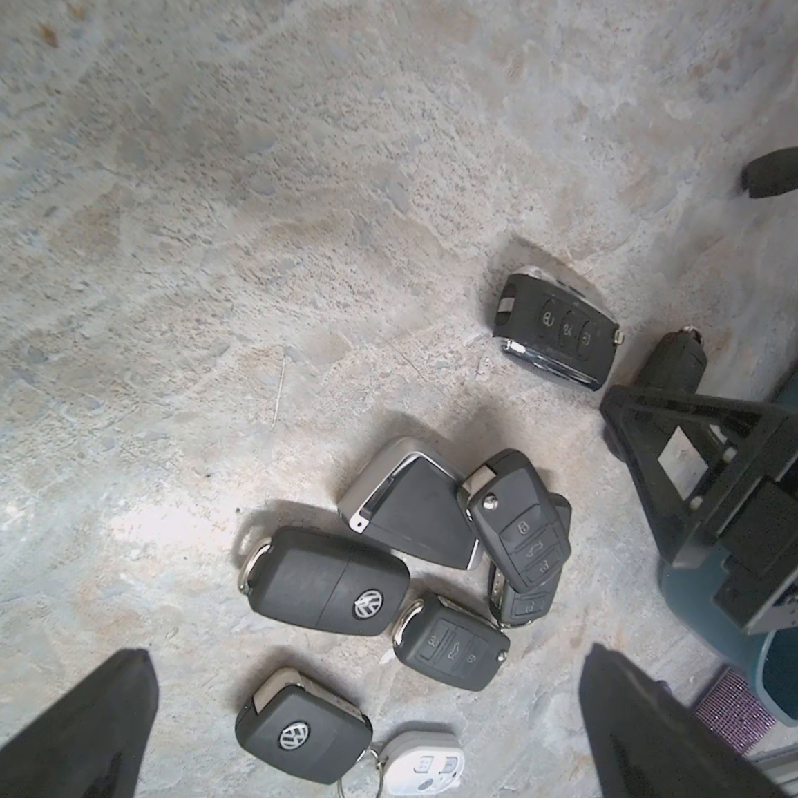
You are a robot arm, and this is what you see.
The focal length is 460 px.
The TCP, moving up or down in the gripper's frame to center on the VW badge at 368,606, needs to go 6 cm down.
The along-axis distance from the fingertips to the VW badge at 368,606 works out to 7 cm.
